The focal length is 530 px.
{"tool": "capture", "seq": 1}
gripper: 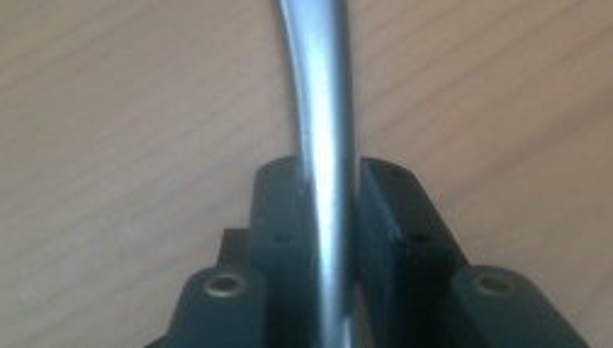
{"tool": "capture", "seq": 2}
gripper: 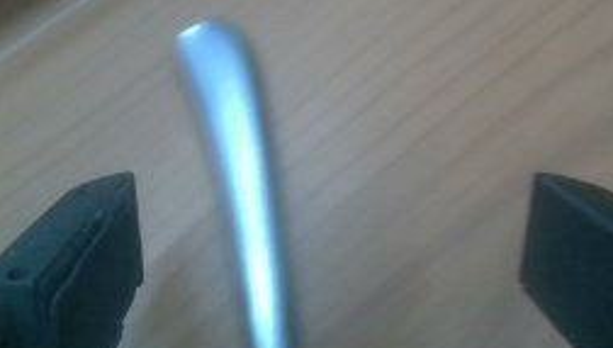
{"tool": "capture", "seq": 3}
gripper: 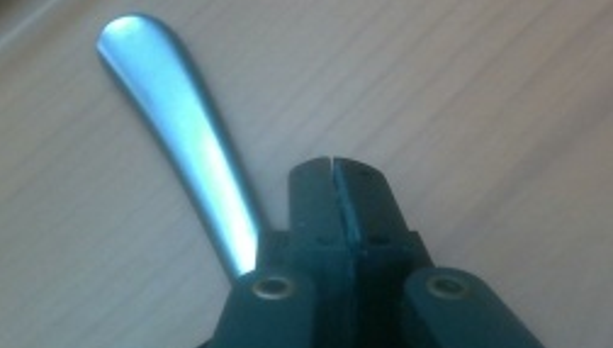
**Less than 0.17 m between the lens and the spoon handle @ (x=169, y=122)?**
Yes.

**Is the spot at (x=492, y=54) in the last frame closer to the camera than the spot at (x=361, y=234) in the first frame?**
No.

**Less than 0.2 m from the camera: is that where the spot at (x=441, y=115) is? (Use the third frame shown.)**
Yes.

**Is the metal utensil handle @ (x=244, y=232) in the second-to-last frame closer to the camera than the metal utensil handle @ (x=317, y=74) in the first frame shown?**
No.

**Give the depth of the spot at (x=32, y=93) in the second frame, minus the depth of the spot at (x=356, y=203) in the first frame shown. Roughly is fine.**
0.03 m.

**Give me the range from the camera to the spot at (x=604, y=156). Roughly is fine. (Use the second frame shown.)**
0.14 m.

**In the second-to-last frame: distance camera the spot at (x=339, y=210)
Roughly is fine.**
0.13 m.

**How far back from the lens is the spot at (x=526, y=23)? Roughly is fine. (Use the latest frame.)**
0.13 m.

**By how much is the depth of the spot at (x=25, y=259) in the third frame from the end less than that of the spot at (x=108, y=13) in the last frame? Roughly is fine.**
0.02 m.

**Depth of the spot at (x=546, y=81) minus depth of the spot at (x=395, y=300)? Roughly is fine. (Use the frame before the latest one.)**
0.02 m.

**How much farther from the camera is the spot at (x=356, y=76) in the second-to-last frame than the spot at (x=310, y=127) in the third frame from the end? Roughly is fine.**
0.04 m.

